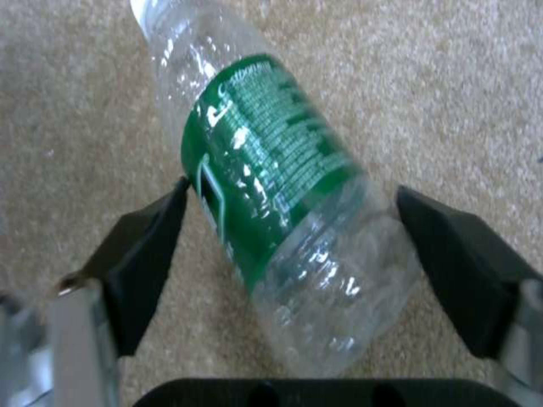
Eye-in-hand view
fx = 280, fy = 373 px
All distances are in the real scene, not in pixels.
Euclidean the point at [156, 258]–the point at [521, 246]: 177 mm
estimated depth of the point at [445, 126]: 163 mm
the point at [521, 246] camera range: 143 mm
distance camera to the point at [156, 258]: 95 mm
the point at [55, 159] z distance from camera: 178 mm
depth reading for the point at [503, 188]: 151 mm
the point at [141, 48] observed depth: 196 mm
